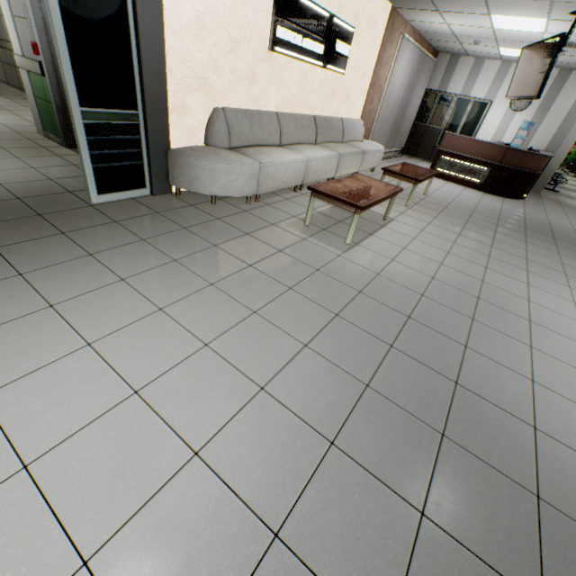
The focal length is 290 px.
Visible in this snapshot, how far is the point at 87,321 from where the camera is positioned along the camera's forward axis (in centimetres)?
195

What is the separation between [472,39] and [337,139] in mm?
4942

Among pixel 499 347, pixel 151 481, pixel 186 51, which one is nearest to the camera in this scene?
pixel 151 481

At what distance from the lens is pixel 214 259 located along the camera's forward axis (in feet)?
9.36

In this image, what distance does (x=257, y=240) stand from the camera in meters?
3.34

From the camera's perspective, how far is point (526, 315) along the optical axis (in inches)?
120

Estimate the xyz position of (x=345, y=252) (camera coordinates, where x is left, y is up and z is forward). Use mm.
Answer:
(-695, 432, 3500)

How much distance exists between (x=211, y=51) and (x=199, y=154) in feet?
4.22

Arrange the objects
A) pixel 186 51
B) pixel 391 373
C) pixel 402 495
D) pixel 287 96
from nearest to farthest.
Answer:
1. pixel 402 495
2. pixel 391 373
3. pixel 186 51
4. pixel 287 96

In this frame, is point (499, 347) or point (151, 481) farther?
point (499, 347)

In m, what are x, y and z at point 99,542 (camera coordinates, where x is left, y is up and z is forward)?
(0.72, -0.97, 1.10)

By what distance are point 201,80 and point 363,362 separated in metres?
3.92

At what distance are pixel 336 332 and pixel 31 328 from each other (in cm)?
207

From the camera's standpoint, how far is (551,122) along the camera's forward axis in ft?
30.0

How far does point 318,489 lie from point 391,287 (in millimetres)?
2122

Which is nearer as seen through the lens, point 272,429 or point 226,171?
point 272,429

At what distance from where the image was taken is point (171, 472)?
1.32m

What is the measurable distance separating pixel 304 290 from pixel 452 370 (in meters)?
1.35

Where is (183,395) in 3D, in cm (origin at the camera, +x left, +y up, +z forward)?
(60, -61, 164)

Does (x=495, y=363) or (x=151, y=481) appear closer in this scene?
(x=151, y=481)

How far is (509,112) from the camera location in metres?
9.60

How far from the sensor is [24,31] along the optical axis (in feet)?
13.8

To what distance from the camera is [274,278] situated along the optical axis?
2.77 metres
